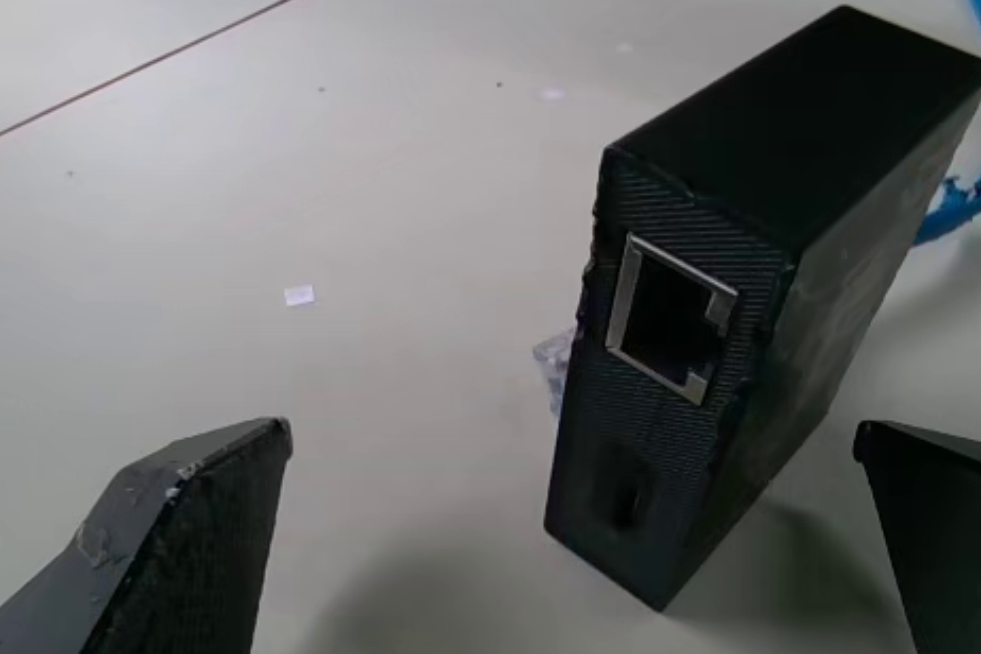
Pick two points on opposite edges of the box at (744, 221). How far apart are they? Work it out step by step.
Actual span: about 7.7 cm
Edge pixels: (579, 554), (851, 9)
Apparent span = sqrt((851 - 579)^2 + (554 - 9)^2) = 609 px
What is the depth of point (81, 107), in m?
0.196
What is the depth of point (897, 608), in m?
0.104
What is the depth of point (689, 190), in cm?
7.3
